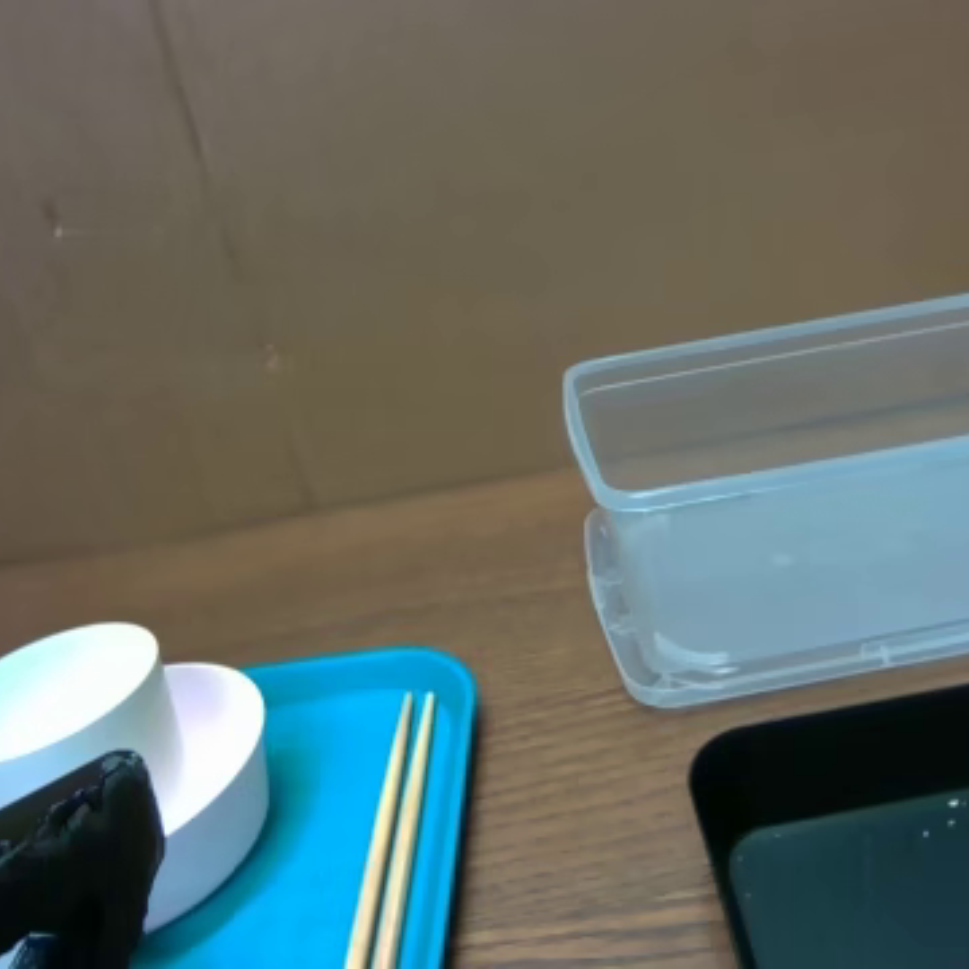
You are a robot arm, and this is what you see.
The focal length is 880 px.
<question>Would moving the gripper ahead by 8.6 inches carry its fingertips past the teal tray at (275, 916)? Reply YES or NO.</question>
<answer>YES</answer>
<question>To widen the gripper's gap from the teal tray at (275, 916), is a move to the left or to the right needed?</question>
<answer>right</answer>
